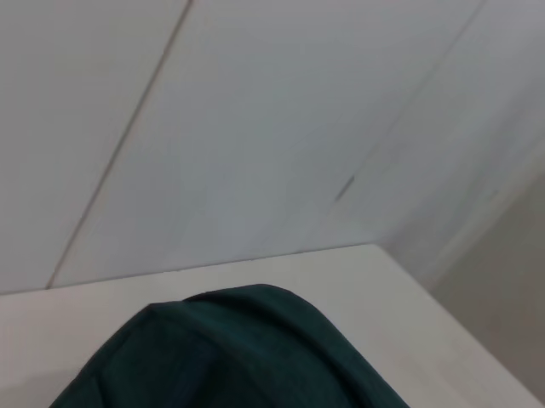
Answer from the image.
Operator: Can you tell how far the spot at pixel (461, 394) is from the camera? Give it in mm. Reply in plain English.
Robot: The camera sees the spot at pixel (461, 394) at a depth of 716 mm.
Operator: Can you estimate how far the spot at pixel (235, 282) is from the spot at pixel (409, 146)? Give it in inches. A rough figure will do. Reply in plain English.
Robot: The estimated distance from the spot at pixel (235, 282) to the spot at pixel (409, 146) is 12 in.
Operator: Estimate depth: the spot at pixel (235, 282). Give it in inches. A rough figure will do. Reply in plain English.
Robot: The spot at pixel (235, 282) sits 25 in from the camera.
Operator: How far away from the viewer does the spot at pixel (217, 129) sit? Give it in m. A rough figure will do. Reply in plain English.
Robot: The z-distance from the camera to the spot at pixel (217, 129) is 0.45 m.
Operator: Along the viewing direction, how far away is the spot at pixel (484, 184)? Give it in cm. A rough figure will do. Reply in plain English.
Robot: The spot at pixel (484, 184) is at a depth of 113 cm.
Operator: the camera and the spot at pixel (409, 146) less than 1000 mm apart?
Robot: yes
